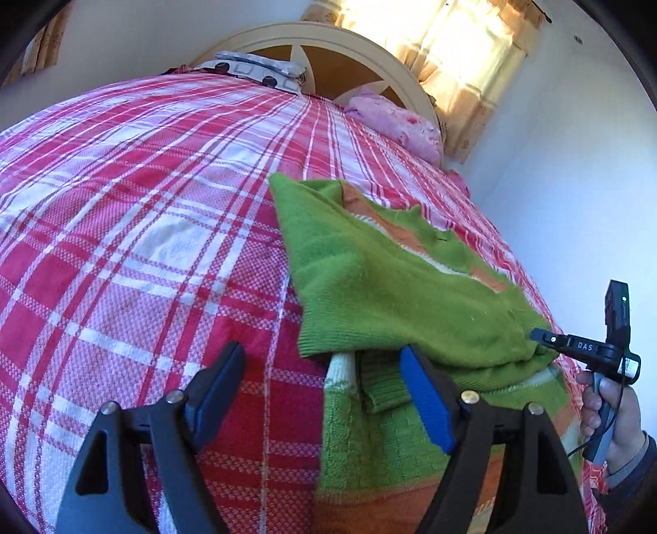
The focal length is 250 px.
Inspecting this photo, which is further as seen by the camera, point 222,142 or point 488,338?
point 222,142

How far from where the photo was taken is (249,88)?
72.0cm

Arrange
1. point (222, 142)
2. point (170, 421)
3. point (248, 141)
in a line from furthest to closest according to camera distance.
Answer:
point (248, 141) > point (222, 142) > point (170, 421)

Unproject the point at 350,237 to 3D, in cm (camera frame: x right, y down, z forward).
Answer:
(1.9, -2.8, 15.8)

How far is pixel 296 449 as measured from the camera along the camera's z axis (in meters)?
0.094

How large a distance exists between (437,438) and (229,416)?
0.272 feet

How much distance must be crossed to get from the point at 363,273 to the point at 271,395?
8.2cm

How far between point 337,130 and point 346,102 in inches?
37.43

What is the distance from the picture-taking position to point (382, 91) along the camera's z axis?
4.133 feet

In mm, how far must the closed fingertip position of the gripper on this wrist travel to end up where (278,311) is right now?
32

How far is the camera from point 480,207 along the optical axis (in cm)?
188.9

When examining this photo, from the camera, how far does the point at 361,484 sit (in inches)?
3.31

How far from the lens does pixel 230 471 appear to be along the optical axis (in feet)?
0.247

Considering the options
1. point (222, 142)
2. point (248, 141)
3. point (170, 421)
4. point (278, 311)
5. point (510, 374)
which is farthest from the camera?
point (248, 141)

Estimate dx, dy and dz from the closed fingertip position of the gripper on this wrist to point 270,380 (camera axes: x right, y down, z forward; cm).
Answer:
(-2.4, 1.3, -1.7)

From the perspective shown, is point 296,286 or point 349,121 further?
point 349,121

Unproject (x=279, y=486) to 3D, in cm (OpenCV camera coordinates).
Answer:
(-1.7, 8.7, 7.8)

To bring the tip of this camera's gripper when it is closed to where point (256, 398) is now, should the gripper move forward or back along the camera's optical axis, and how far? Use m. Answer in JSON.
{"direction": "back", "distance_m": 0.027}

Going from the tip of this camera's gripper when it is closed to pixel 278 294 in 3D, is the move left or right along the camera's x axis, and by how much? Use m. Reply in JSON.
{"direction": "left", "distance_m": 0.026}

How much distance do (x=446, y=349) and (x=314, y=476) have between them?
0.352 ft

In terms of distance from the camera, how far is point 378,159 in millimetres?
562

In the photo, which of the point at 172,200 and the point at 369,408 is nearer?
the point at 369,408

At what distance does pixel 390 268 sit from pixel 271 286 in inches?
3.18

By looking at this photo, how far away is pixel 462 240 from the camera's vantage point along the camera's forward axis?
417mm

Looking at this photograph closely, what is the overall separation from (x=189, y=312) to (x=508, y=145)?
2422mm

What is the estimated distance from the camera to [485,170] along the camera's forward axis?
1.636m

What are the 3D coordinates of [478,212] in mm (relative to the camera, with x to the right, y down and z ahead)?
(638, -274, 847)
